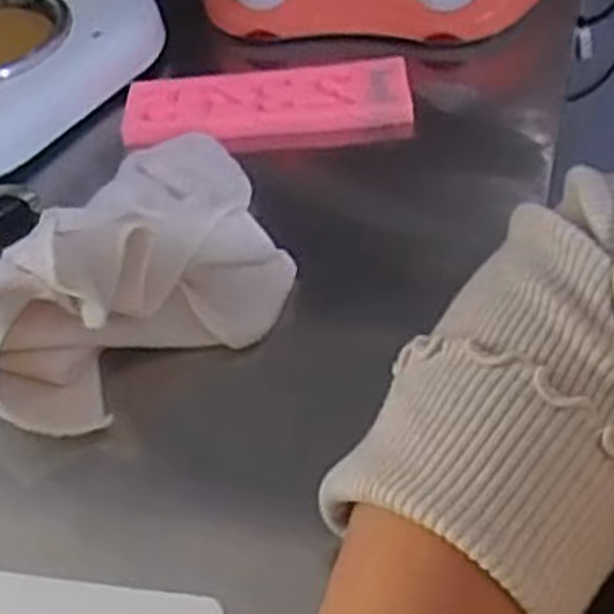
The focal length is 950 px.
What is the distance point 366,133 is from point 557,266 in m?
0.245

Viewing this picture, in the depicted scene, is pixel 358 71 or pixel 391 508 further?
pixel 358 71

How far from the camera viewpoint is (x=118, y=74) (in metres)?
0.605

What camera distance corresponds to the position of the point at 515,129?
67.6 centimetres

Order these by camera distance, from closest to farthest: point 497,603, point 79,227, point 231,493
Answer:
point 497,603 < point 79,227 < point 231,493

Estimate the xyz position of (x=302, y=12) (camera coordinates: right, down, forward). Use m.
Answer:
(-0.003, -0.198, 0.631)

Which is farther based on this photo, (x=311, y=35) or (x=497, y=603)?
(x=311, y=35)

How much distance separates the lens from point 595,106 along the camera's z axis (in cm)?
89.0

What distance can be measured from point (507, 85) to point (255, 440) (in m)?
0.354

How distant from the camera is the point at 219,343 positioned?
0.455m

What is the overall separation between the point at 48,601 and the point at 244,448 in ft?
1.444

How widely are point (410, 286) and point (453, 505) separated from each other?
521 millimetres

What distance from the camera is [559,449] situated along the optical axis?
1.041ft

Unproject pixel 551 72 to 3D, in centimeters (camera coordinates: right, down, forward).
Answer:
(16.5, -15.9, 64.6)

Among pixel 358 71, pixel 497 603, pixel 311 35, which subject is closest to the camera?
pixel 497 603

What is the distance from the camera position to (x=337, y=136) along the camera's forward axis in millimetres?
570

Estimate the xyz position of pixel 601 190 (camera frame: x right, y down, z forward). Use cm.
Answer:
(11.4, -4.6, 37.4)

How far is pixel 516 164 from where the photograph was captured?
70.9 centimetres

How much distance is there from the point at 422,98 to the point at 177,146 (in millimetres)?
183

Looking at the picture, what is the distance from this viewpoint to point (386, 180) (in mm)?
715

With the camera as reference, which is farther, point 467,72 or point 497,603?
point 467,72

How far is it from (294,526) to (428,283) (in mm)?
243

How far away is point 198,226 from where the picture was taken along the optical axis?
465mm
